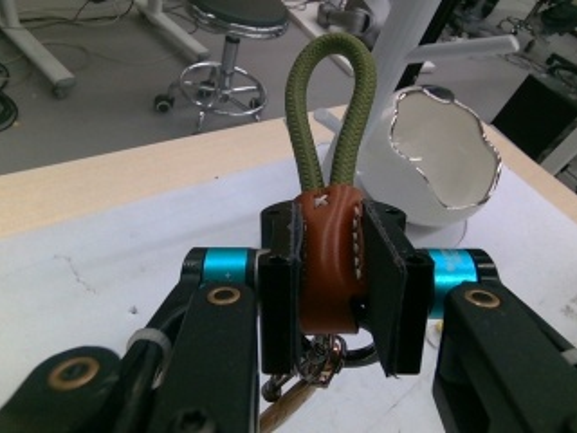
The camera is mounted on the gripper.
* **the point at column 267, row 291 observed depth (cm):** 8.0
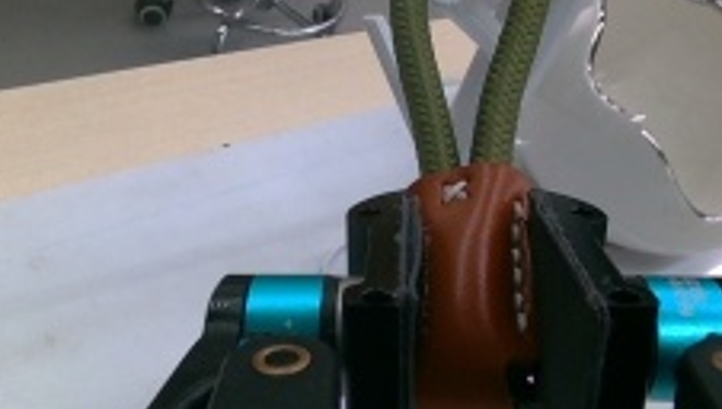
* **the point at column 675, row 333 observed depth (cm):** 7.9
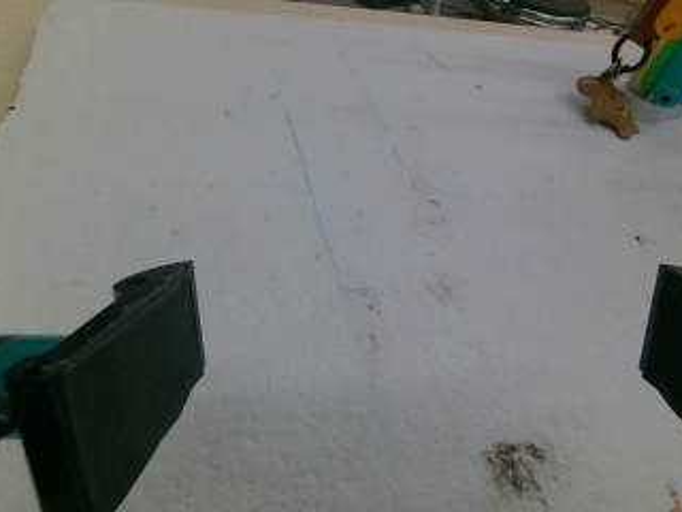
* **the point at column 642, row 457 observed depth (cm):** 15.6
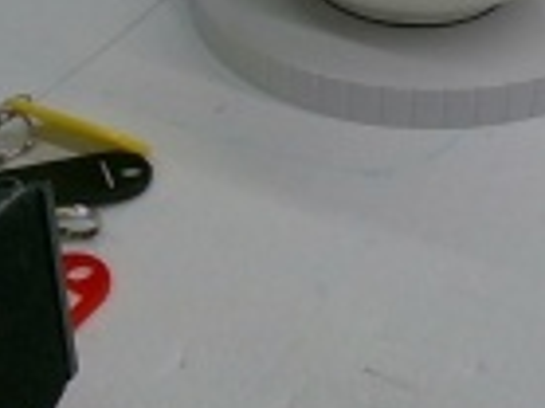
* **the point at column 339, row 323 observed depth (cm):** 21.0
